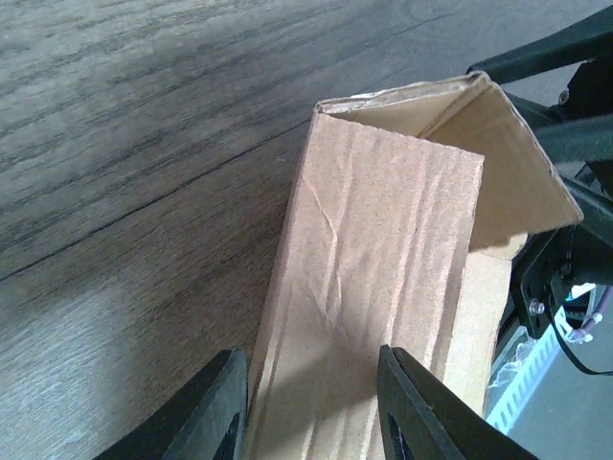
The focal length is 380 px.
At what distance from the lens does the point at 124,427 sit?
151 millimetres

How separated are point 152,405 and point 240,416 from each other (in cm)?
8.7

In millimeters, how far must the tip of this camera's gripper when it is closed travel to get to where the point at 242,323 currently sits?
90

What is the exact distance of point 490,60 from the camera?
0.15m

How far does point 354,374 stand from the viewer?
9.5cm

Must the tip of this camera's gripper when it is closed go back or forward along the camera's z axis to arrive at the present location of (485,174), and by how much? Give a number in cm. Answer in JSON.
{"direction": "forward", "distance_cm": 3.1}

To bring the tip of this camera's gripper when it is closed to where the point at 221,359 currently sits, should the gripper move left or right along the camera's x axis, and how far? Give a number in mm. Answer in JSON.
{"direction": "left", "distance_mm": 21}

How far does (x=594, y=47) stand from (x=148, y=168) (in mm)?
180

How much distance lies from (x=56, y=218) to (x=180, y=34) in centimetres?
8.9

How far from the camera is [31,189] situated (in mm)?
130

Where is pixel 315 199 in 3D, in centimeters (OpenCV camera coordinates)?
(0.1, -0.9, 9.8)

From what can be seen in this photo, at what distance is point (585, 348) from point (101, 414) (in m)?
0.48

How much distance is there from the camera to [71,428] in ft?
0.46

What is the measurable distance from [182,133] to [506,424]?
0.34m

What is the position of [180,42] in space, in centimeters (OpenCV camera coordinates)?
(-5.5, -8.0, 15.7)

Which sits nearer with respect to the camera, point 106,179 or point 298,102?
point 106,179

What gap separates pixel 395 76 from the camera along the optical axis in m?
0.23

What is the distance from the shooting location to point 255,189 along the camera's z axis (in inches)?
7.05

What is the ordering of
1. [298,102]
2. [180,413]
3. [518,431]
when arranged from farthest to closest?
[518,431]
[298,102]
[180,413]

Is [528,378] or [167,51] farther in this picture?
[528,378]

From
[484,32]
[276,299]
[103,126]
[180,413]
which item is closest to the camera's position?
[180,413]

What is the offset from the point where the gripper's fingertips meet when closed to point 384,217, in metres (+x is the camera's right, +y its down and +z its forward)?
(0.019, -0.039, 0.004)

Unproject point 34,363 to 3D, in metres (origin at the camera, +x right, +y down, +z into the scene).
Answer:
(-0.099, 0.047, 0.132)

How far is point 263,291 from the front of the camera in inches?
7.26

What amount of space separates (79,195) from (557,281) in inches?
14.95

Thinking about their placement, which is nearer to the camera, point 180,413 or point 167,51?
point 180,413

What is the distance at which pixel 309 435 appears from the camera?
0.306 ft
